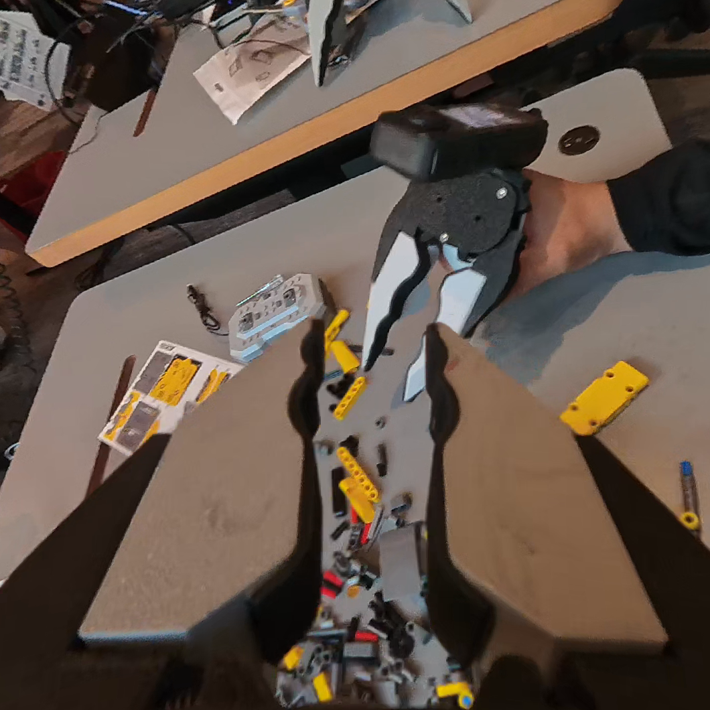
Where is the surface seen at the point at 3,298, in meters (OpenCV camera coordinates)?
(-1.674, -0.251, 2.677)

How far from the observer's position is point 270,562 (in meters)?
0.071

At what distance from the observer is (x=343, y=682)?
0.337 m

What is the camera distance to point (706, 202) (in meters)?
0.337

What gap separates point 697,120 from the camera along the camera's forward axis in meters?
1.244

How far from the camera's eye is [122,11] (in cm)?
95.6

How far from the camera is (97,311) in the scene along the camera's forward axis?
75.2 centimetres

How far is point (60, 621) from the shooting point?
0.213 feet

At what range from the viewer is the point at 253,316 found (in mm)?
519

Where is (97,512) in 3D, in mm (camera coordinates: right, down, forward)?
(-37, 24, 80)

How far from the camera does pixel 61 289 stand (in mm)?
2367
